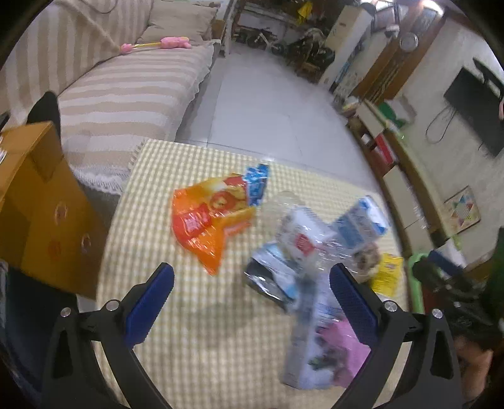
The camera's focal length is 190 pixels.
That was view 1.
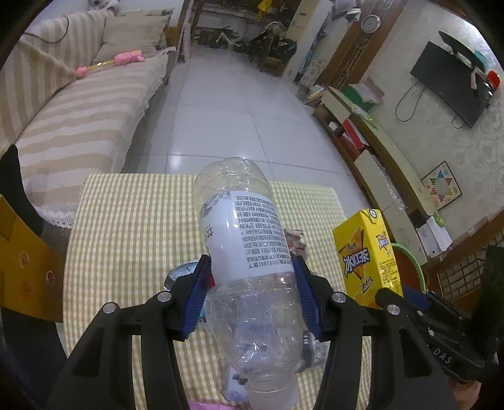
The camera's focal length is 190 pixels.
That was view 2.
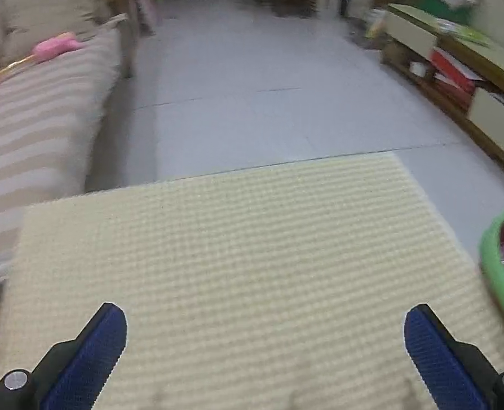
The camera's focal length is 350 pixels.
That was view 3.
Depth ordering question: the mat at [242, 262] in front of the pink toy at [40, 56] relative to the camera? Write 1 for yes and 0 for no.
1

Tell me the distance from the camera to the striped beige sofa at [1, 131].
27.5 inches

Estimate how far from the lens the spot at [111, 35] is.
49.1 inches

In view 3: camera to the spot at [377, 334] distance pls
11.3 inches

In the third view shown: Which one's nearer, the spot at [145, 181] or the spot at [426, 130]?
the spot at [145, 181]

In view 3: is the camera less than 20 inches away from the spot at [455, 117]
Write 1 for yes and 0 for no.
0

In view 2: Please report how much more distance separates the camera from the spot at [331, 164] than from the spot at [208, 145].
13.3 inches

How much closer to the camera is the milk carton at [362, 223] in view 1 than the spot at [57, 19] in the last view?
38.0 inches

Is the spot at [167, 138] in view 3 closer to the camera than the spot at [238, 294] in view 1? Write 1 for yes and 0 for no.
0

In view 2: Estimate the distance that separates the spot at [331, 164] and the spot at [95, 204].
58.0 inches

